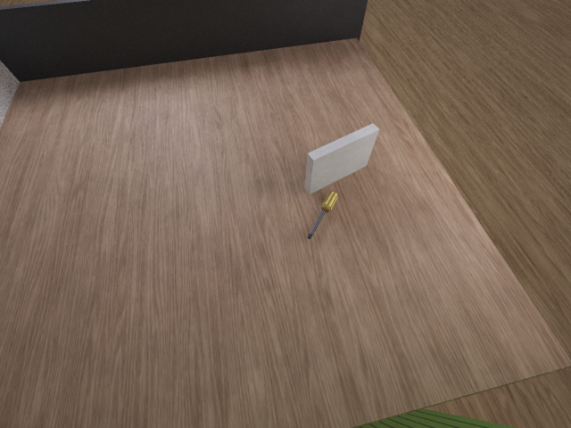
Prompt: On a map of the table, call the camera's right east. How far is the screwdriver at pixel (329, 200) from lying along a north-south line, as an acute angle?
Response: 30 degrees.

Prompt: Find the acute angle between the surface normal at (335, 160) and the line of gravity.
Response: 90 degrees.

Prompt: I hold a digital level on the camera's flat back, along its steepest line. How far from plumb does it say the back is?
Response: 59 degrees.

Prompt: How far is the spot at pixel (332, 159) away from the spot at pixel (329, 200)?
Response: 9 cm.

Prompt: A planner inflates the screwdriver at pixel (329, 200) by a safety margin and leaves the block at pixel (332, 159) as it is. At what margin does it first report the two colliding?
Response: 3 cm.

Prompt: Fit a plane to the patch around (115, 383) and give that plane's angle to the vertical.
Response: 90 degrees.

